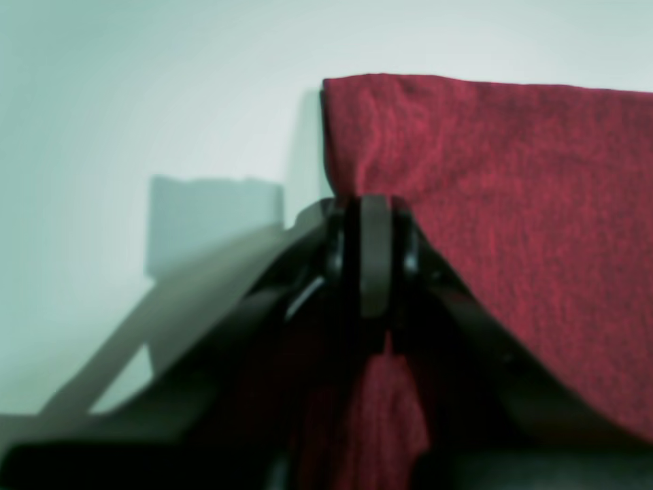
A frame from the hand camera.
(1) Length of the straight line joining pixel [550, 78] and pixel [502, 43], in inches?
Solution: about 0.9 in
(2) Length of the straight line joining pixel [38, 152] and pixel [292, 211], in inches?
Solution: about 3.2 in
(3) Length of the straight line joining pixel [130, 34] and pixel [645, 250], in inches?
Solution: about 7.9 in
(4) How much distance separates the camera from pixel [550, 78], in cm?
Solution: about 13.6 cm
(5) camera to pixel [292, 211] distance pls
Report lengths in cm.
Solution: about 12.5 cm
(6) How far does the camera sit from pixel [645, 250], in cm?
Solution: about 12.3 cm
